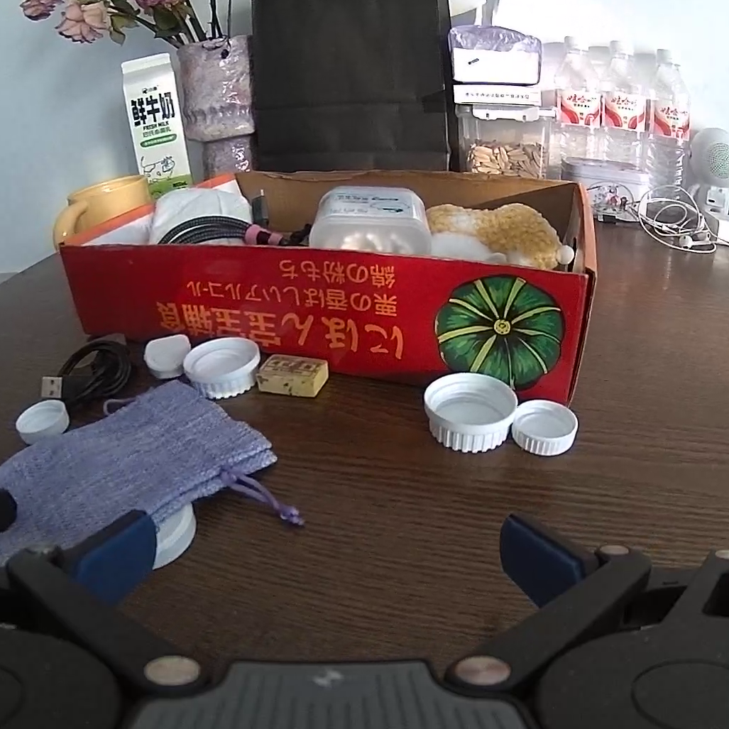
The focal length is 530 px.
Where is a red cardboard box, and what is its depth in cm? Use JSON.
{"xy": [390, 316], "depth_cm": 24.8}
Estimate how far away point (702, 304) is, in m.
0.335
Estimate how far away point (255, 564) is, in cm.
18.2
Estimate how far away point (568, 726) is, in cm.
4.4
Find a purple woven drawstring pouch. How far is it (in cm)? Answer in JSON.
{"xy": [169, 448], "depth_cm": 22.4}
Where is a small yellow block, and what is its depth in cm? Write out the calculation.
Position in the image: (283, 374)
Opposite edges: (258, 371), (326, 380)
Apparent span = sqrt((326 - 258)^2 + (380 - 371)^2) = 69 px
True span: about 3.5 cm
Depth = focal length * true span / apparent span = 530 * 3.5 / 69 = 26.9 cm
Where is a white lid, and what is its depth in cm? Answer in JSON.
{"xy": [543, 429], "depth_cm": 21.8}
